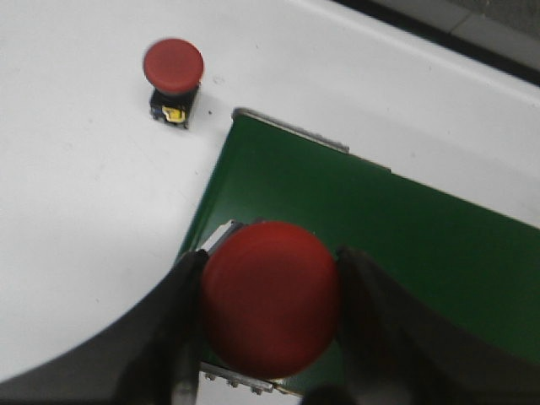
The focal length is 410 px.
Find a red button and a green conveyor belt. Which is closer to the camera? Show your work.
Red button: pixel (270, 307), depth ≈ 10.2 cm
Green conveyor belt: pixel (405, 245), depth ≈ 27.3 cm
Compare the depths: 10.2 < 27.3
Closer to the camera: red button
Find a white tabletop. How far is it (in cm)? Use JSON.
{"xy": [75, 219], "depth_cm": 30.3}
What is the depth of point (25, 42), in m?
0.325
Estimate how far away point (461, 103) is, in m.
0.386
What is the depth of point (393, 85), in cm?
37.7
